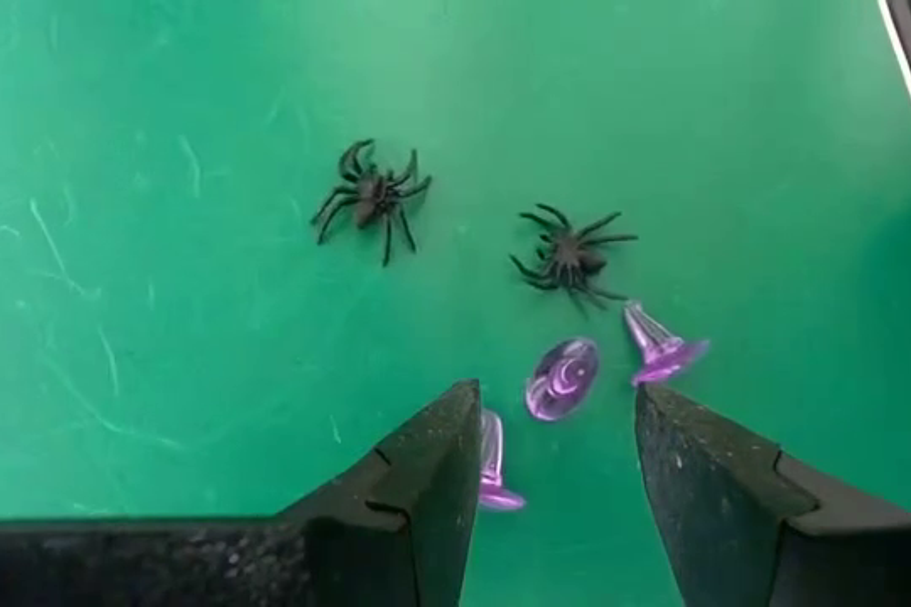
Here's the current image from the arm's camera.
### Suppose you drive the end effector forward by 20 millimetres. Would you still come up short of the small translucent purple witch-hat trinket at <668, 353>?
yes

### Compared with the jaws, is the small translucent purple witch-hat trinket at <668, 353> on the left or the right?
right

